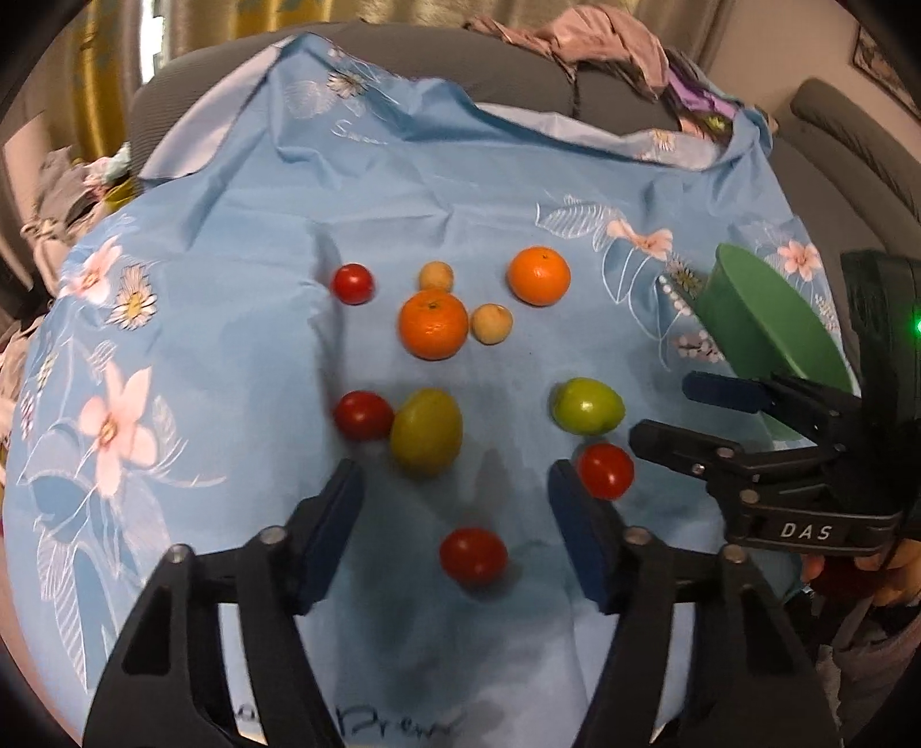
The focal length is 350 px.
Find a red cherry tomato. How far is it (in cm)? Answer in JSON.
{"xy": [475, 557], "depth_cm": 12.5}
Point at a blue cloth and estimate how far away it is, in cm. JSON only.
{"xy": [193, 357], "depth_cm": 16.5}
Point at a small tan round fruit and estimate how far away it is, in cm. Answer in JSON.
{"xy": [490, 320], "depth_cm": 20.1}
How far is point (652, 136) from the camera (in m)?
0.428
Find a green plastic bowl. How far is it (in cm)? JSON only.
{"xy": [762, 325], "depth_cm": 16.4}
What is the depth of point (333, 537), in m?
0.084
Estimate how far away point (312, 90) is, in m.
0.305
